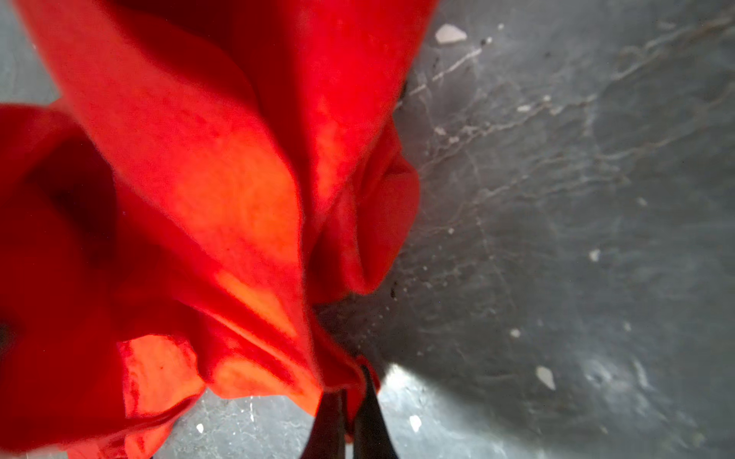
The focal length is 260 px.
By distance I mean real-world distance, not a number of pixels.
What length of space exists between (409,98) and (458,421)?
11.0cm

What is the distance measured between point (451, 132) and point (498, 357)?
72 mm

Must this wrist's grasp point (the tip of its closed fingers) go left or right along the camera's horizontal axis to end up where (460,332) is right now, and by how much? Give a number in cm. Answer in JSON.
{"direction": "right", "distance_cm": 3.9}

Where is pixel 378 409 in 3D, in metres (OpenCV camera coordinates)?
(0.007, 0.046, 0.071)

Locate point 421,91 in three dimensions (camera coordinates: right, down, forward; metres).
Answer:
(0.023, -0.043, 0.086)

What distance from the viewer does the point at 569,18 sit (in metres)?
0.068

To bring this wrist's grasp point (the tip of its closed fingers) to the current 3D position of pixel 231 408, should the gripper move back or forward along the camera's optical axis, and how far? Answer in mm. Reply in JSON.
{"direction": "forward", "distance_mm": 60}

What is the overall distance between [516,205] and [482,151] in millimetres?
19

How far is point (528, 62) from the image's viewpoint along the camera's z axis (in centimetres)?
7.3

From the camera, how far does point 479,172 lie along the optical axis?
0.082 m

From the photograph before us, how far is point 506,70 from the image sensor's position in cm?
7.5

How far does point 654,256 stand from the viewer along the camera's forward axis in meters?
0.066

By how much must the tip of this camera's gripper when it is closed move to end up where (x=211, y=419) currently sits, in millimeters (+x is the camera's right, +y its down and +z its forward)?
(-91, 65, 72)

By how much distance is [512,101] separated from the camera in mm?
76

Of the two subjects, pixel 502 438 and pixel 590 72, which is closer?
pixel 590 72

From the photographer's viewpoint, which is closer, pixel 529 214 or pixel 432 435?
pixel 529 214

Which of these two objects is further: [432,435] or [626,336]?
[432,435]

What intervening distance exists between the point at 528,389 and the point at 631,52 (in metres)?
0.092

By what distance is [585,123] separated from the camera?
0.069 meters

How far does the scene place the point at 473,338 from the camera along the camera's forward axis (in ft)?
0.291

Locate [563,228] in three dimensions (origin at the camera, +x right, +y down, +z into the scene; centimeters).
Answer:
(6.1, 0.0, 7.4)

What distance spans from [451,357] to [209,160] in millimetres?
98

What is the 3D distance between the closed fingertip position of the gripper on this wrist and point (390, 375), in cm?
2.0

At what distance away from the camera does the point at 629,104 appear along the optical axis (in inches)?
2.56
